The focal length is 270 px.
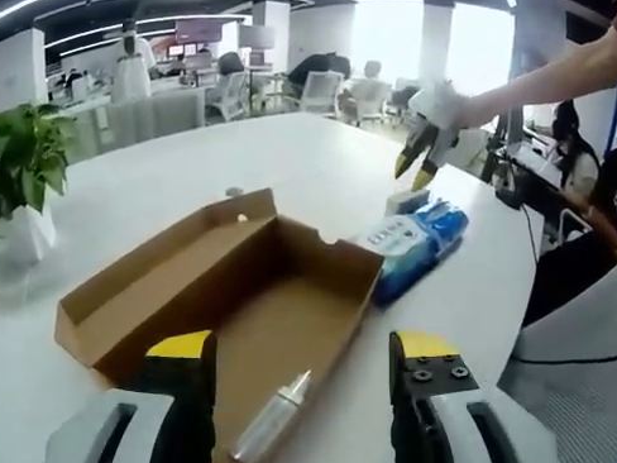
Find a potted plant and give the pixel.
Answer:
(0, 175)

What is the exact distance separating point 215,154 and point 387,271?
62.7cm

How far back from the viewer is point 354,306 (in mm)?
344

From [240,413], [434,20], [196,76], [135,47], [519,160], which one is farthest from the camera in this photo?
[434,20]

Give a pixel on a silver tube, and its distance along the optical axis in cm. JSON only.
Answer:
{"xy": [272, 414], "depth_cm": 20.1}

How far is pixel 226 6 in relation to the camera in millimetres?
4726

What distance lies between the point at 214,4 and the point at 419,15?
15.458ft

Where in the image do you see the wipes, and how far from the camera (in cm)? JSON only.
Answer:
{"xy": [416, 244], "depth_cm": 36.0}

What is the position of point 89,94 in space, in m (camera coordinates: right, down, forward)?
(-3.974, -2.465, 3.144)

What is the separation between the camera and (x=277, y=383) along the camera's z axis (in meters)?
0.25

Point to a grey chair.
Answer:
[588, 344]

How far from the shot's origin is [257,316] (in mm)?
321

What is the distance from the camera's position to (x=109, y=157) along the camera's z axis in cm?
73.1

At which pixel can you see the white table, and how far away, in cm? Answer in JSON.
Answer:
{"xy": [134, 180], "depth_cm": 59.4}

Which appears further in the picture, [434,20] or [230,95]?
[434,20]

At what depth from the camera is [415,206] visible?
478mm

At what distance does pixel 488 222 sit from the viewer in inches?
21.85

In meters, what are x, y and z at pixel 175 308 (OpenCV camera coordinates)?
(-0.131, 0.077, 0.234)

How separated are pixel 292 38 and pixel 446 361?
23.865 ft

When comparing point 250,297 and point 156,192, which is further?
point 156,192

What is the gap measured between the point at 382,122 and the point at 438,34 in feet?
7.13

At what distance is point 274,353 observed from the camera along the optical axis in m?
0.28

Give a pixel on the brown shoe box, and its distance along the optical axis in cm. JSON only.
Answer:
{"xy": [259, 292], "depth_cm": 35.2}
